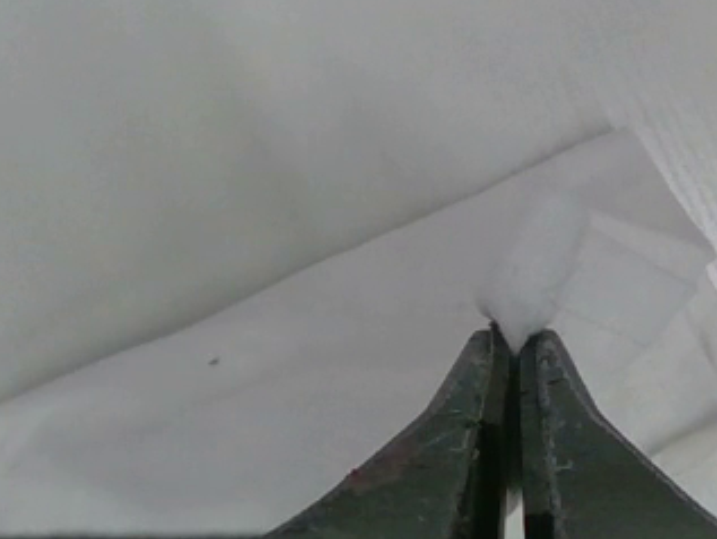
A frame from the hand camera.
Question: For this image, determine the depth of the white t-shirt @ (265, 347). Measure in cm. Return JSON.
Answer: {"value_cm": 24.8}

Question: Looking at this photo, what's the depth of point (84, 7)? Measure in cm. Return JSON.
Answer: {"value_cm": 25.1}

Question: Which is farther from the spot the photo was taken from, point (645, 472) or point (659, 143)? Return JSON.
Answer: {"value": "point (659, 143)"}

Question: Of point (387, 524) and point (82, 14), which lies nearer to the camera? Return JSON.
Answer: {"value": "point (387, 524)"}

